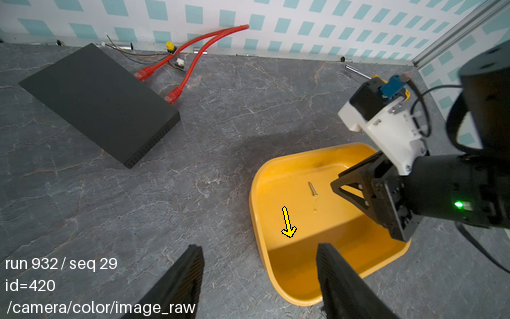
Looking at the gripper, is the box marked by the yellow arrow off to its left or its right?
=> Right.
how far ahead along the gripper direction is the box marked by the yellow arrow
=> Approximately 5.2 inches.
